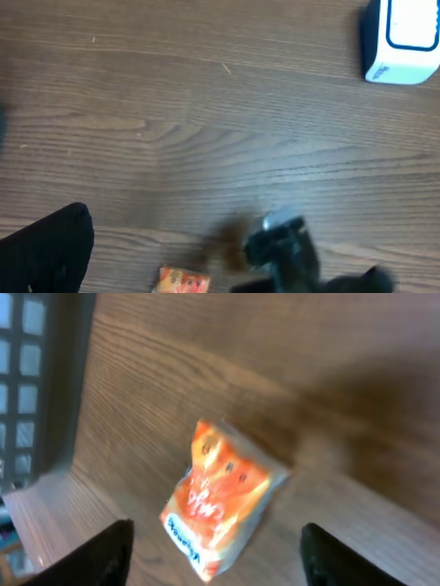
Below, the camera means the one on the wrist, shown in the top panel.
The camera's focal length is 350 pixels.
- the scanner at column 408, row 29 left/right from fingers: right 171 millimetres
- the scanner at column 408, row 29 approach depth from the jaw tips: 367 millimetres
